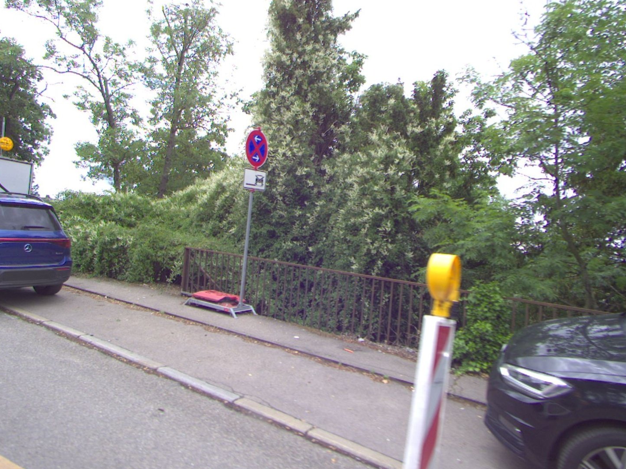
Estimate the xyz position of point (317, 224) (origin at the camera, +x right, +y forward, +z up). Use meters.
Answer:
(0.10, 9.58, 0.22)

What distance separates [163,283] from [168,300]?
2.49m

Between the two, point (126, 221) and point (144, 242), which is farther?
point (126, 221)

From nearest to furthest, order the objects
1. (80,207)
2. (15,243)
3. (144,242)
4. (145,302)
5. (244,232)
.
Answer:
(15,243) < (145,302) < (144,242) < (244,232) < (80,207)

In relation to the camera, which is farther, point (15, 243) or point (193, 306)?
point (193, 306)

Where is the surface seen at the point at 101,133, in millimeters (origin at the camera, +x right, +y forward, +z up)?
(-8604, 17131, 3956)

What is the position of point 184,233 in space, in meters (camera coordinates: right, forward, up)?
(-3.40, 11.18, 0.03)

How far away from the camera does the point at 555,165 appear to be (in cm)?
678

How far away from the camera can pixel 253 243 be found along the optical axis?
988 centimetres

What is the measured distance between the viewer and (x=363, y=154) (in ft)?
31.8

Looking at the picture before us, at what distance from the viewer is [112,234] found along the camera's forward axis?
9266mm

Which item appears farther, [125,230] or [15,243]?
[125,230]

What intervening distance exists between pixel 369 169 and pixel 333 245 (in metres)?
1.71

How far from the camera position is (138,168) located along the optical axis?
814 inches

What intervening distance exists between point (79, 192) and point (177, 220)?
260cm

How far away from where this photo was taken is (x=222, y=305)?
23.2 feet

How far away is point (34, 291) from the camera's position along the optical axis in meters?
7.59

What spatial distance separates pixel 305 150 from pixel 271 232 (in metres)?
1.99

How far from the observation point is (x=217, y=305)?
7.16 m

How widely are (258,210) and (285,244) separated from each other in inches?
38.7

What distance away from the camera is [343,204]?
9.10 m

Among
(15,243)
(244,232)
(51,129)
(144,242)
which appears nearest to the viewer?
(15,243)

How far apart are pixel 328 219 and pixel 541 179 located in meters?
4.49
